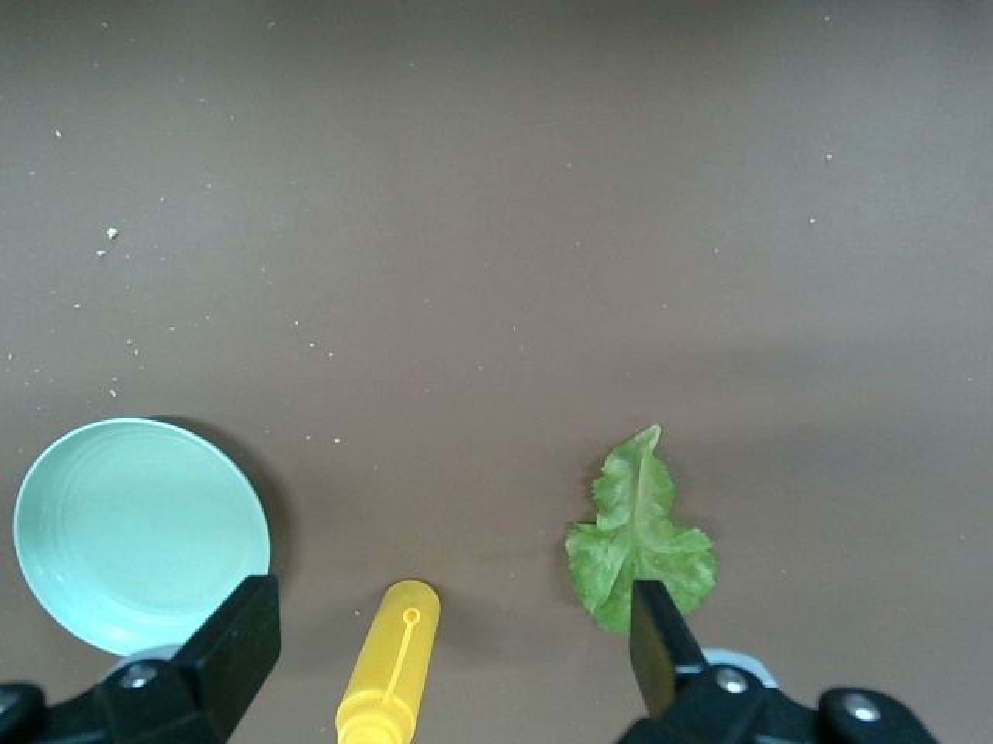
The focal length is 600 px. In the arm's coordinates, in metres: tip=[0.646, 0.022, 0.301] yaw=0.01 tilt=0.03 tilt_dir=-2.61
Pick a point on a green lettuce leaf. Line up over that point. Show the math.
Green lettuce leaf: at (638, 533)
Going straight down, the gripper lands at: (492, 401)
Gap right in the picture ≈ 0.113 m
Gap up in the picture ≈ -0.104 m
Picture right, in the arm's axes = (cos(yaw), sin(yaw)) = (cos(0.01), sin(0.01)) = (1.000, 0.010)
Picture up, in the arm's axes = (-sin(yaw), cos(yaw)) = (-0.010, 1.000)
Move = gap right × picture right + gap up × picture up = 0.113 × (1.000, 0.010) + (-0.104) × (-0.010, 1.000) = (0.114, -0.103) m
Goal = tip + move = (0.646, 0.022) + (0.114, -0.103) = (0.760, -0.081) m
Distance to move = √(0.114² + (-0.103)²) = 0.154 m
Lined up before moving (within 0.02 m)? 0.154 ≥ 0.02, so no
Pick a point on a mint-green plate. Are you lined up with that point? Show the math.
Mint-green plate: at (134, 533)
Going straight down, the gripper lands at: (492, 401)
Gap right in the picture ≈ -0.289 m
Gap up in the picture ≈ -0.106 m
Picture right, in the arm's axes = (cos(yaw), sin(yaw)) = (cos(0.01), sin(0.01)) = (1.000, 0.010)
Picture up, in the arm's axes = (-sin(yaw), cos(yaw)) = (-0.010, 1.000)
Move = gap right × picture right + gap up × picture up = -0.289 × (1.000, 0.010) + (-0.106) × (-0.010, 1.000) = (-0.288, -0.109) m
Goal = tip + move = (0.646, 0.022) + (-0.288, -0.109) = (0.358, -0.087) m
Distance to move = √((-0.288)² + (-0.109)²) = 0.308 m
Lined up (within 0.02 m)? 0.308 ≥ 0.02, so no
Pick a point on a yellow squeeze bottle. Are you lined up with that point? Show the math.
Yellow squeeze bottle: at (388, 667)
Going straight down, the gripper lands at: (492, 401)
Gap right in the picture ≈ -0.063 m
Gap up in the picture ≈ -0.149 m
Picture right, in the arm's axes = (cos(yaw), sin(yaw)) = (cos(0.01), sin(0.01)) = (1.000, 0.010)
Picture up, in the arm's axes = (-sin(yaw), cos(yaw)) = (-0.010, 1.000)
Move = gap right × picture right + gap up × picture up = -0.063 × (1.000, 0.010) + (-0.149) × (-0.010, 1.000) = (-0.062, -0.150) m
Goal = tip + move = (0.646, 0.022) + (-0.062, -0.150) = (0.584, -0.128) m
Distance to move = √((-0.062)² + (-0.150)²) = 0.162 m
Lined up (within 0.02 m)? 0.162 ≥ 0.02, so no
